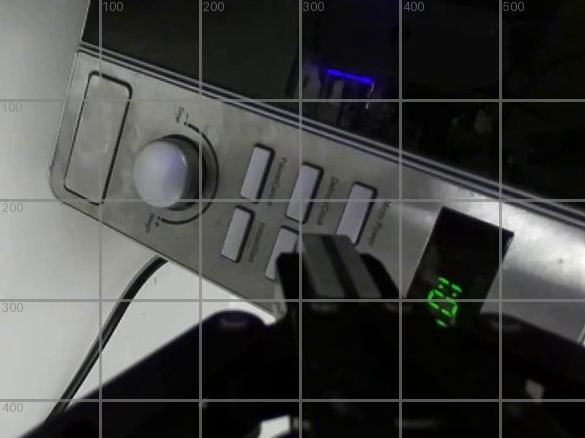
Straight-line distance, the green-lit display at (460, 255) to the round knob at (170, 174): 11.6 cm.
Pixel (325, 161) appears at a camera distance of 23.9 cm.
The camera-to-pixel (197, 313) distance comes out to 54.6 cm.
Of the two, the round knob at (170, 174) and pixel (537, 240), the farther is the round knob at (170, 174).
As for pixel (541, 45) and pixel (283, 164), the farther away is pixel (283, 164).
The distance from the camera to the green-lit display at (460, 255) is 22.4 cm.
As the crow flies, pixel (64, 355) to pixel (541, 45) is 32.7 cm.
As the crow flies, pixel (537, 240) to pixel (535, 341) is 9.8 cm.
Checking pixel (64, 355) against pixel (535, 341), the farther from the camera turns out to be pixel (64, 355).
